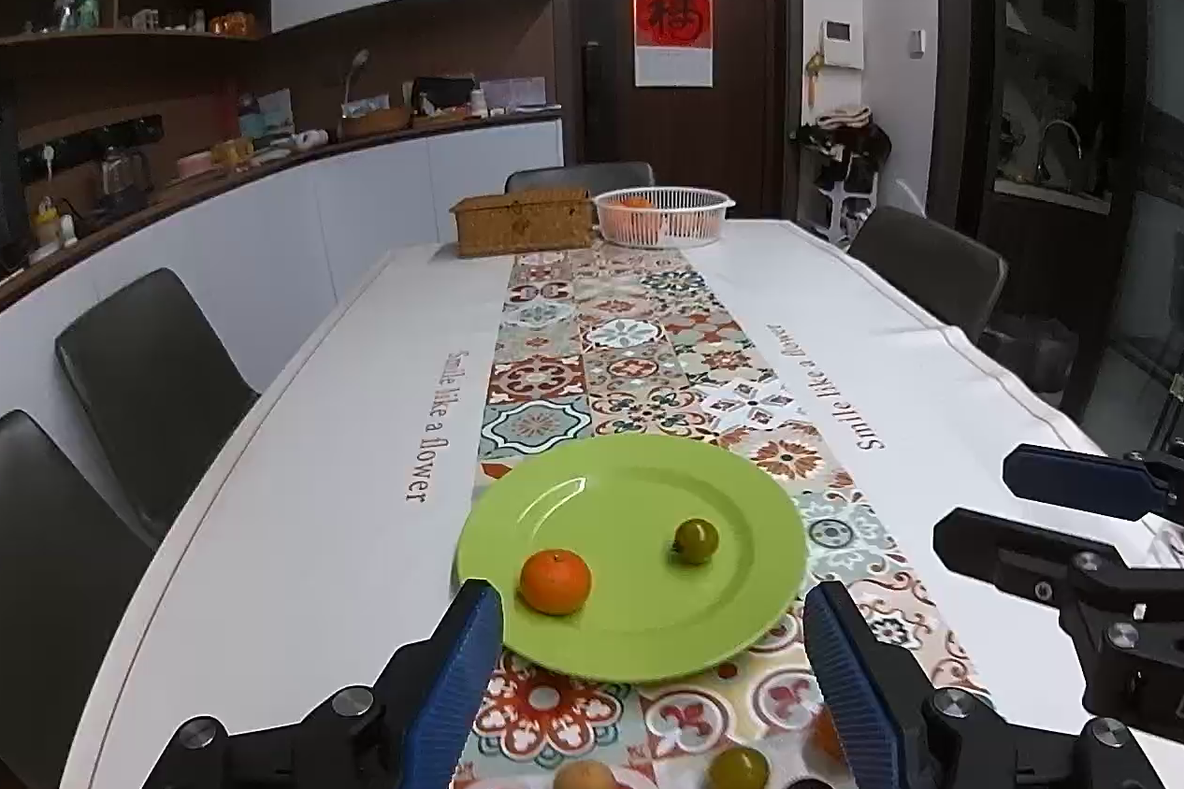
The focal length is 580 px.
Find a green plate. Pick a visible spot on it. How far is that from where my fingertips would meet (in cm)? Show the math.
Where the fingertips would meet: pixel (651, 592), depth ≈ 13.1 cm
Green plate: pixel (610, 501), depth ≈ 40.6 cm
Forward = object depth − fingertip depth = 40.6 − 13.1 = 27.5 cm
Right of the fingertips ≈ -3.0 cm
Down from the fingertips ≈ 0.7 cm
Straight-line distance = √(forward² + right² + down²) = √(27.5² + (-3.0)² + 0.7²) = 27.7 cm
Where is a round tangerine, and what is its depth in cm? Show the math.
Location: (553, 581)
Edge pixels: (519, 582), (591, 582)
Size in the image = 591 − 519 = 72 px
Actual size ≈ 4.1 cm
Depth = focal length × actual size ÷ size in the image = 580 × 4.1 ÷ 72 = 33.0 cm
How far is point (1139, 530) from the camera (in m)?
0.358
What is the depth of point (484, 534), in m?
0.361
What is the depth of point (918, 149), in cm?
171.9
